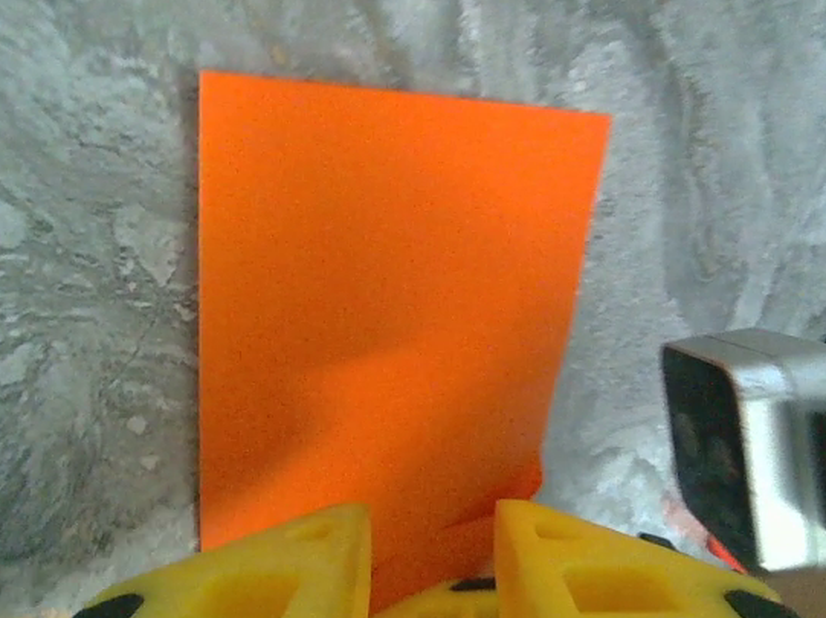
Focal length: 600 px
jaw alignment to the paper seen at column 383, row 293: 1cm left, then 3cm up
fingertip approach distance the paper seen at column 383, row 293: 3cm
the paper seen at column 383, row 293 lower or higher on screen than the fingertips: higher
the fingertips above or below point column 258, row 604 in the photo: above
